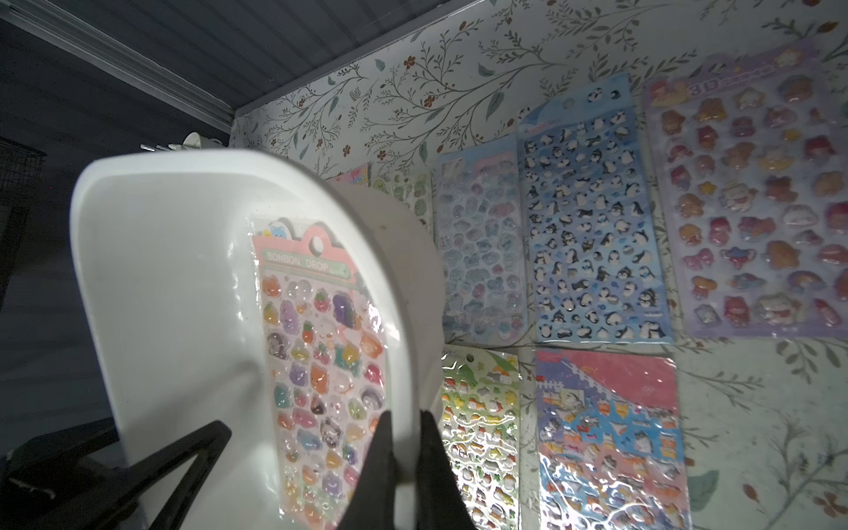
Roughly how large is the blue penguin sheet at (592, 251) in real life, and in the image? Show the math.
Physical span ≈ 21.9 cm
Opposite edges: (569, 92), (605, 341)
Apparent span = √((605 − 569)² + (341 − 92)²) = 252 px
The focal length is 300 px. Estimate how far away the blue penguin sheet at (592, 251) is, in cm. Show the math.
Depth = focal length × physical span ÷ apparent span = 300 × 21.9 ÷ 252 = 26.1 cm
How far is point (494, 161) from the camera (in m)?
0.321
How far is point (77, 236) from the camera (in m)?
0.115
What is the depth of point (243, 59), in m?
0.554
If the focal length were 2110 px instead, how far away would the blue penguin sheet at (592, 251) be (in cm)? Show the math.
Depth = focal length × physical span ÷ apparent span = 2110 × 21.9 ÷ 252 = 183.4 cm
